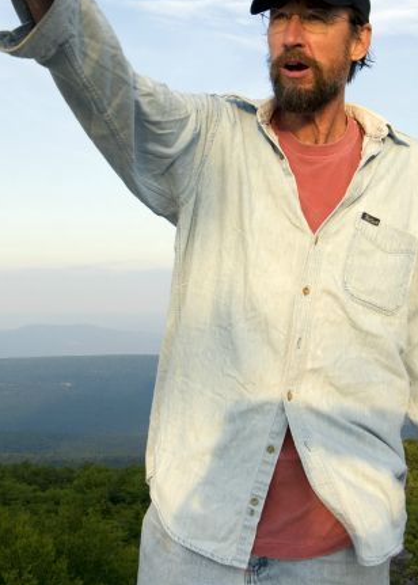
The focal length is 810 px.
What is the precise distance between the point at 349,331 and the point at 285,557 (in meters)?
0.73

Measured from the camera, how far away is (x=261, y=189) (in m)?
2.67

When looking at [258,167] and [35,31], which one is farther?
[258,167]

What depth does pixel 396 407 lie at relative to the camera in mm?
2701

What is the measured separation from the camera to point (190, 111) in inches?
104

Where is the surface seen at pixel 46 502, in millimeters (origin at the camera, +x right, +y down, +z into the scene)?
(-6191, 8035, 30832)

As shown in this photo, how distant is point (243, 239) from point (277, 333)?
33 centimetres

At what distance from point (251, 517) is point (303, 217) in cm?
96

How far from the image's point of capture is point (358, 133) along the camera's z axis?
9.69 feet

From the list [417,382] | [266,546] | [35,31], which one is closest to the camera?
[35,31]

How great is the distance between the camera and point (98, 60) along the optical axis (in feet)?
7.15

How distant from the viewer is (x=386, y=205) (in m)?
2.76

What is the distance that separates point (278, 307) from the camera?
2.55 meters

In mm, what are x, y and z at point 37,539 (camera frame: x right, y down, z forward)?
(-3762, 5417, 17701)

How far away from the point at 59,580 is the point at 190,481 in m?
15.2

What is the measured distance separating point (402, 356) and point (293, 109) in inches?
38.6

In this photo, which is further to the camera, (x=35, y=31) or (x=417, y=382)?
(x=417, y=382)

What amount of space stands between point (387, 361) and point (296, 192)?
2.10 feet

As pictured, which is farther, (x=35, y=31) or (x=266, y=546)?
(x=266, y=546)

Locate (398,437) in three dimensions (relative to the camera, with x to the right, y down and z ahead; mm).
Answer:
(647, 496, 2746)

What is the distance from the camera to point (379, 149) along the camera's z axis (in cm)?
284

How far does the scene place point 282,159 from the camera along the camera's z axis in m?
2.73

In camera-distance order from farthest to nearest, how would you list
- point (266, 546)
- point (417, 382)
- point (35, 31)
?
point (417, 382), point (266, 546), point (35, 31)
